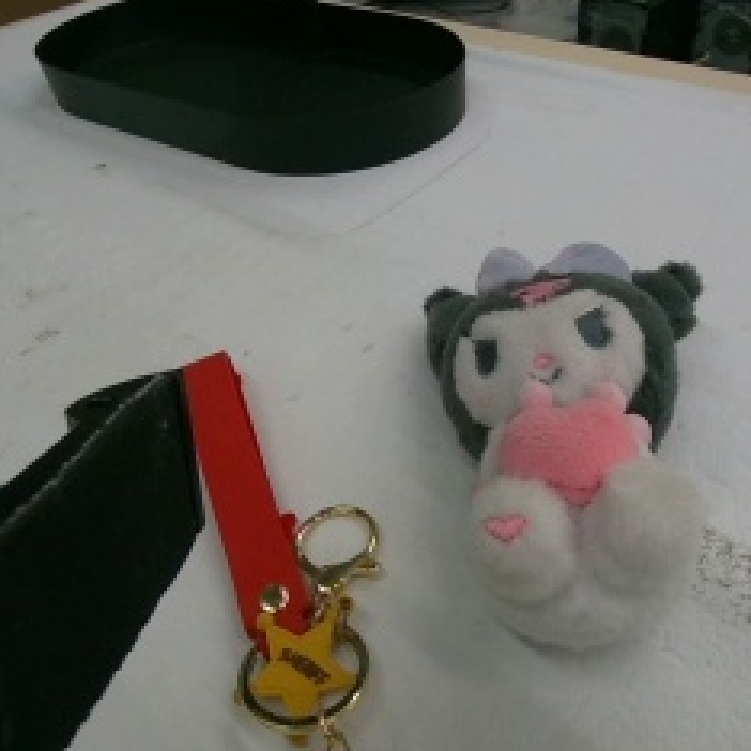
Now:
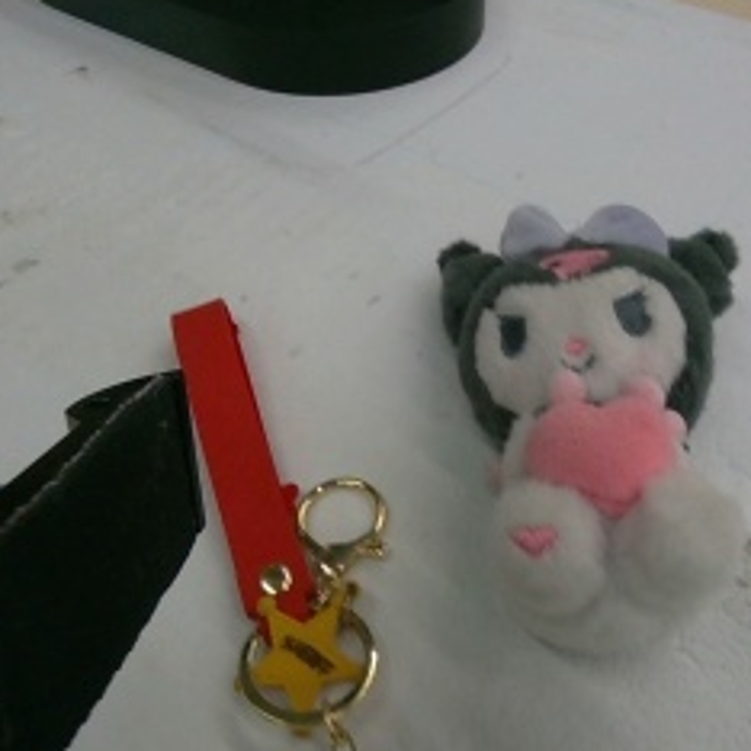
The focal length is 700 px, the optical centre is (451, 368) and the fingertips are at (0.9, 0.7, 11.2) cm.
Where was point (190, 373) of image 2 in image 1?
[195, 413]
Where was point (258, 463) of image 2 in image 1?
[258, 489]
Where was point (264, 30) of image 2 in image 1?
[265, 120]
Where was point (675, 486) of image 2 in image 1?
[634, 469]
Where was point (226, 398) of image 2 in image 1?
[228, 434]
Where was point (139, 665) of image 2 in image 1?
[144, 685]
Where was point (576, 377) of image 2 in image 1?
[544, 387]
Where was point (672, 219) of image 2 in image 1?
[640, 258]
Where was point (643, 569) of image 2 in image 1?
[609, 551]
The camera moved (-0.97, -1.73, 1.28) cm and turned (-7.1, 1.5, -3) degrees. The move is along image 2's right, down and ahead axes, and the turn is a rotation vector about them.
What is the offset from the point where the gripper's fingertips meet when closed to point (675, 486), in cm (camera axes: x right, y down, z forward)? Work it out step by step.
Match in image 1: (634, 469)
Lens distortion: small
Without the rotation = (634, 469) rotated by (7.1, -1.5, 3) degrees = (609, 390)
Shift in y = 390 - 486 = -96 px
Pixels from centre = 390 - 368 = 22 px
Depth = (focal length * move down - pixels from centre * move ahead) / shift = (700 * (-1.73) - 22 * 1.28) / (-96) = (-1211 - 28.16) / (-96) = -1239.16 / (-96) = 12.9 cm
Right of the camera = (x - centre x) * depth / focal length = (675 - 451) * 12.9 / 700 = 4.1 cm
Down from the camera = (y - centre y) * depth / focal length = (486 - 368) * 12.9 / 700 = 2.2 cm
Offset = (right, down, depth) - fingertips = (4.1, 2.2, 12.9) - (0.9, 0.7, 11.2) = (3.2, 1.5, 1.7) cm
Would closing now pinch that exact spot? no
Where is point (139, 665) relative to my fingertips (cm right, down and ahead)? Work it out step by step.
Match in image 1: (144, 685)
Lens distortion: small
Without the rotation = (144, 685) rotated by (7.1, -1.5, 3) degrees = (123, 573)
Shift in y = 573 - 665 = -92 px
Pixels from centre = 573 - 368 = 205 px
Depth = (focal length * move down - pixels from centre * move ahead) / shift = (700 * (-1.73) - 205 * 1.28) / (-92) = (-1211 - 262.4) / (-92) = -1473.4 / (-92) = 16.0 cm
Right of the camera = (x - centre x) * depth / focal length = (139 - 451) * 16.0 / 700 = -7.1 cm
Down from the camera = (y - centre y) * depth / focal length = (665 - 368) * 16.0 / 700 = 6.8 cm
Offset = (right, down, depth) - fingertips = (-7.1, 6.8, 16.0) - (0.9, 0.7, 11.2) = (-8.0, 6.1, 4.8) cm
Would closing now pinch that exact spot? no
